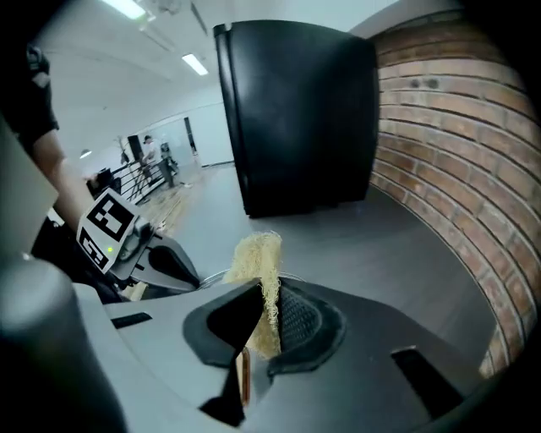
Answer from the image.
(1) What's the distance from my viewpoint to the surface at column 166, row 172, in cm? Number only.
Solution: 291.0
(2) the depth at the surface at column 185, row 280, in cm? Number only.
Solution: 16.7
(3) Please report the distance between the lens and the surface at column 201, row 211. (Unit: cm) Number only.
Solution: 43.2
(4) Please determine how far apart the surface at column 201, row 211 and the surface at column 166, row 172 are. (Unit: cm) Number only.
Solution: 379.1
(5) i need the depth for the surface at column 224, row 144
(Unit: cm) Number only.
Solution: 345.1
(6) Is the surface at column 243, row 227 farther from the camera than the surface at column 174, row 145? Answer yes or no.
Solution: No.
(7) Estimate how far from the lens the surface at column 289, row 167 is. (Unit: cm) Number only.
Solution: 29.2
